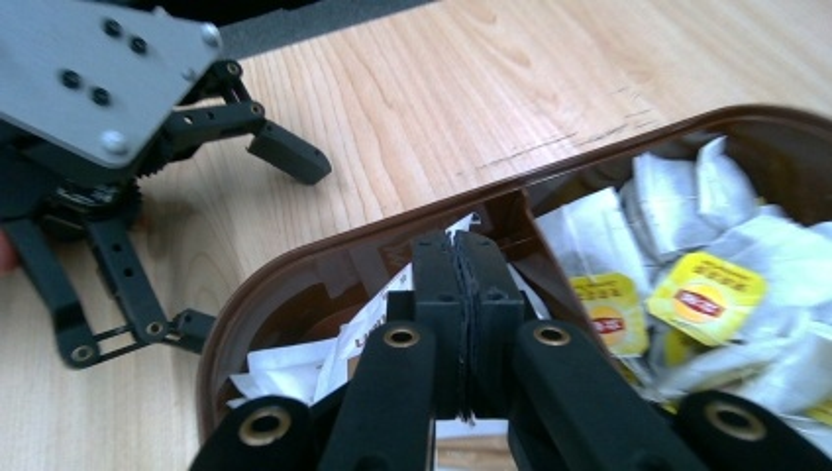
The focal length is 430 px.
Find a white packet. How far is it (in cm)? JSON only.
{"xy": [728, 209], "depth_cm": 16.9}
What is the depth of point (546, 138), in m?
0.247
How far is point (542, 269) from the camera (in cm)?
16.6
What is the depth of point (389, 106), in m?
0.268
